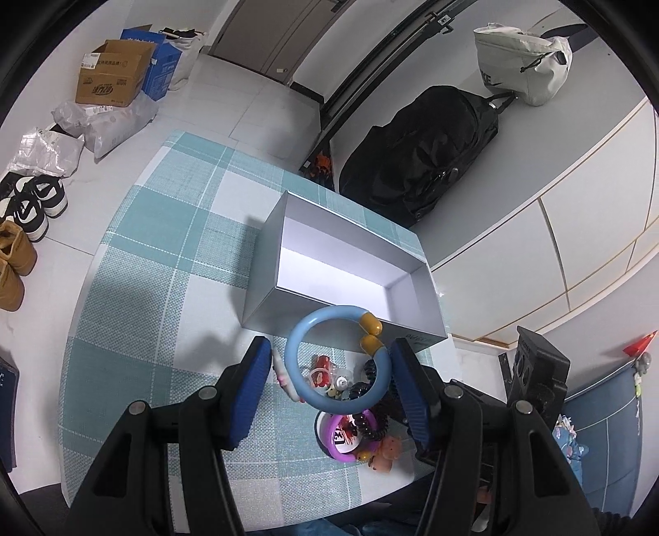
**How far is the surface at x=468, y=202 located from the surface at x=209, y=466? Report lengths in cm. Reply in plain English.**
A string stretched from the surface at x=468, y=202 to the surface at x=209, y=466 would measure 61.3 cm.

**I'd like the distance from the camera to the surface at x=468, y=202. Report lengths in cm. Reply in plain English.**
From where the picture was taken, the surface at x=468, y=202 is about 49.7 cm away.

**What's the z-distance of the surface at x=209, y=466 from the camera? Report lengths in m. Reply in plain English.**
The camera is separated from the surface at x=209, y=466 by 0.044 m.

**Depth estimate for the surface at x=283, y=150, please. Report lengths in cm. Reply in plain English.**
The distance between the lens and the surface at x=283, y=150 is 116.1 cm.

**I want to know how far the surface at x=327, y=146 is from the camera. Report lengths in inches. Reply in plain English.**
The surface at x=327, y=146 appears at a camera distance of 51.5 in.

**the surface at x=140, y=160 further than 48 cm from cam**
yes

